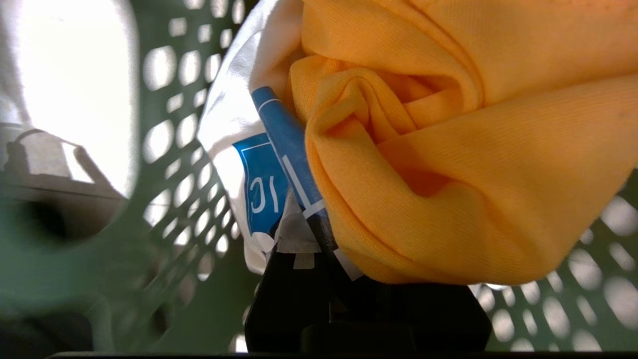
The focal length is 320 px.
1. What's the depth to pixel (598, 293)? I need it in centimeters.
It's roughly 18 centimeters from the lens.
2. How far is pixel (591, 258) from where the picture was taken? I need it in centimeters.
I'd say 19 centimeters.
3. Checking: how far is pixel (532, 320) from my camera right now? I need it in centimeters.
Around 22 centimeters.
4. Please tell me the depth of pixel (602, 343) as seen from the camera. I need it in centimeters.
Somewhere near 17 centimeters.
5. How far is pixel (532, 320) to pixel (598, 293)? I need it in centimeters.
Around 5 centimeters.
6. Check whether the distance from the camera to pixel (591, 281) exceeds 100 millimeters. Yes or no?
Yes
